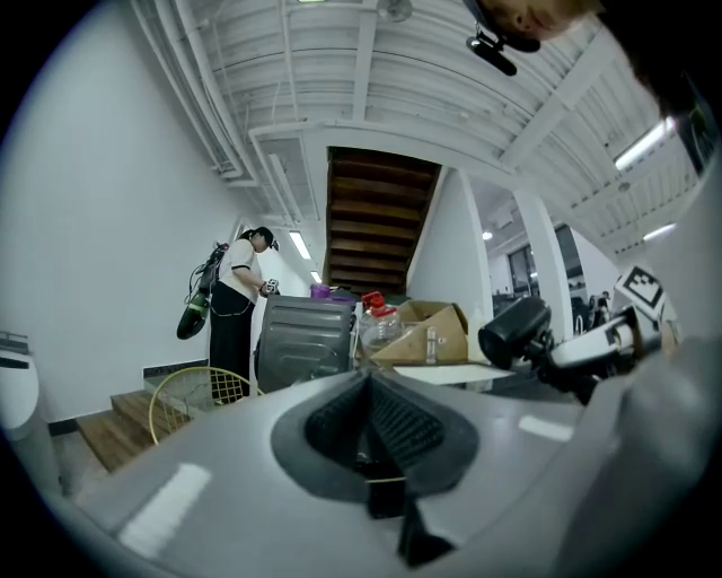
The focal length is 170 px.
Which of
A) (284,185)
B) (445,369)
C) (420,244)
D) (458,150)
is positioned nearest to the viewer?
(445,369)

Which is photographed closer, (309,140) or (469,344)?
(469,344)

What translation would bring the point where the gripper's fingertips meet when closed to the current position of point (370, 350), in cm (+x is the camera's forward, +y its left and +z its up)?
(74.5, -1.7, -26.9)

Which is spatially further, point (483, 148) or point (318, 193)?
point (318, 193)

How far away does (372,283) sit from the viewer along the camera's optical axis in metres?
2.851

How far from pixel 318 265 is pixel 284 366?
154.47 inches

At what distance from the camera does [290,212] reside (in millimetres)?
2342

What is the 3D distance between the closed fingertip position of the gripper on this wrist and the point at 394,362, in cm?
68.3

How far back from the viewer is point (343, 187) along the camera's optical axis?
1744mm

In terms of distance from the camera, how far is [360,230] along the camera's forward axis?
2120mm

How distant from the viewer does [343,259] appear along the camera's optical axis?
247.7 cm

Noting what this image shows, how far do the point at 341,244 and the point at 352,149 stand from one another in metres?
1.185

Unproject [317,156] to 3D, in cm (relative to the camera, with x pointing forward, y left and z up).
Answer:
(145.1, 49.3, 135.5)

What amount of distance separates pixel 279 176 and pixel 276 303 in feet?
5.314

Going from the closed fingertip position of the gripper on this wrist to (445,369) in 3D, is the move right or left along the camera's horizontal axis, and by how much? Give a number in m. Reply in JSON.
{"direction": "right", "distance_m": 0.303}

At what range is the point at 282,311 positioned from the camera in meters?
0.890

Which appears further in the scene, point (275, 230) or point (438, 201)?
point (275, 230)

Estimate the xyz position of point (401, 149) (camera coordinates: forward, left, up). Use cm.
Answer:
(134.1, -33.5, 132.8)

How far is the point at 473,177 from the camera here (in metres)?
1.845

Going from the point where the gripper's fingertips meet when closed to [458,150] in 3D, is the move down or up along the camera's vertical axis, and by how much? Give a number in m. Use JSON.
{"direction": "up", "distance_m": 1.376}

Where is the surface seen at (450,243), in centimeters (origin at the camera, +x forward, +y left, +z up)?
(164.6, -88.9, 47.6)

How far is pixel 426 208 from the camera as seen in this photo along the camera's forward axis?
75.07 inches

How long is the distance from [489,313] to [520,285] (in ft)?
21.603

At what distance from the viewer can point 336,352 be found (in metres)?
0.879

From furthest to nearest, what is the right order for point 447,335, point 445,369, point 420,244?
1. point 420,244
2. point 447,335
3. point 445,369

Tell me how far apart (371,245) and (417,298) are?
101.9 cm

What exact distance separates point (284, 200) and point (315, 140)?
104.8cm
